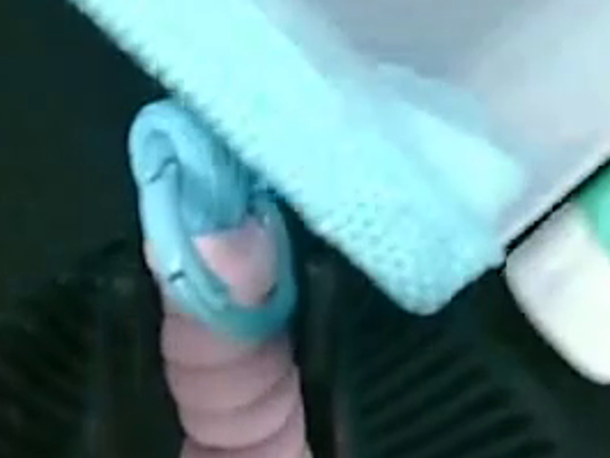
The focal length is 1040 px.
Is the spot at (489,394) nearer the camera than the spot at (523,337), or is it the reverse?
spot at (489,394)
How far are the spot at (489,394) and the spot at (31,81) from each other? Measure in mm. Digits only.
69
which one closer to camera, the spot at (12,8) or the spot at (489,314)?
spot at (12,8)
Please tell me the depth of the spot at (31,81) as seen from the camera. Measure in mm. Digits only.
131
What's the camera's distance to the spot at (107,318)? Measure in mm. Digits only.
111
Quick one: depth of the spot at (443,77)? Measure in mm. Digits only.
127
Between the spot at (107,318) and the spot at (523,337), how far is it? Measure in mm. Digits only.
63
